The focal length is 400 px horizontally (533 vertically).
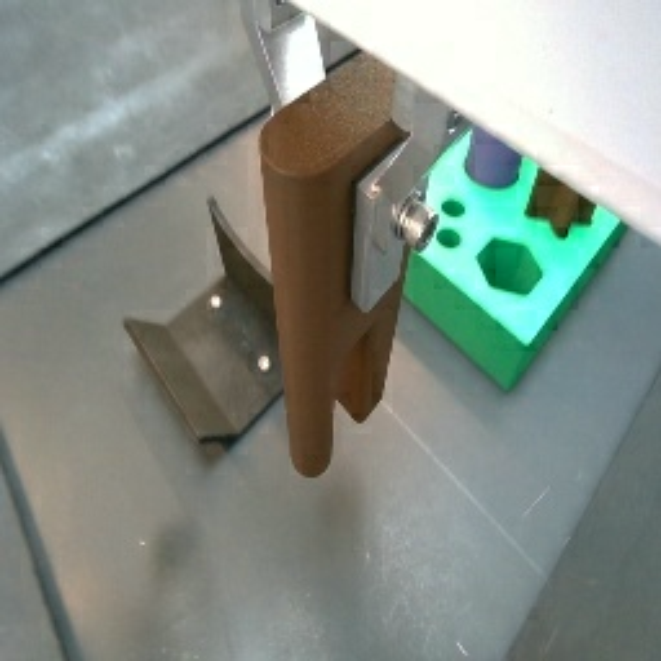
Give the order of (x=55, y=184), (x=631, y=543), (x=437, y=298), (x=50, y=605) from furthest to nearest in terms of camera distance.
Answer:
(x=55, y=184) → (x=437, y=298) → (x=50, y=605) → (x=631, y=543)

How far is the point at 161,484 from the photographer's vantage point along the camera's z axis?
30.8 centimetres

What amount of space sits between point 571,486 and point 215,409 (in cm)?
27.2

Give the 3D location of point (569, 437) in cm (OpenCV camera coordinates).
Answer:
(19.0, 6.2, 30.8)

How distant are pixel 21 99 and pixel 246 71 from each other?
261 millimetres

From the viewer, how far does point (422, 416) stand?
32.4cm

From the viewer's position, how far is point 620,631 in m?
0.210

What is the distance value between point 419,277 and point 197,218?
0.845ft

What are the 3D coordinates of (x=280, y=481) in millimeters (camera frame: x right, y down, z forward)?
(-32, 86, 304)

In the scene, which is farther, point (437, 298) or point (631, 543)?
point (437, 298)

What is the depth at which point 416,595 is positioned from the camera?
0.860 ft

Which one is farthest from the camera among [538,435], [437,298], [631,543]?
[437,298]

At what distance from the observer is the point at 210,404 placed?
325 mm

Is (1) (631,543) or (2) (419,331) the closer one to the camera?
(1) (631,543)

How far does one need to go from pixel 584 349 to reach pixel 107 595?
1.311ft

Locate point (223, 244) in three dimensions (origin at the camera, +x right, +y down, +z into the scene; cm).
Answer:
(-9.1, -5.9, 36.8)

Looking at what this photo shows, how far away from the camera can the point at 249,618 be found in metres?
0.261

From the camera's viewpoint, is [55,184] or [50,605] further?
[55,184]

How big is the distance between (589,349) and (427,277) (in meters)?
0.148

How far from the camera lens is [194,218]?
458mm

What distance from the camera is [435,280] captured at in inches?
13.38

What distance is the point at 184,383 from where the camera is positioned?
1.060 feet

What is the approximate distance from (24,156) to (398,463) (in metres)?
0.458
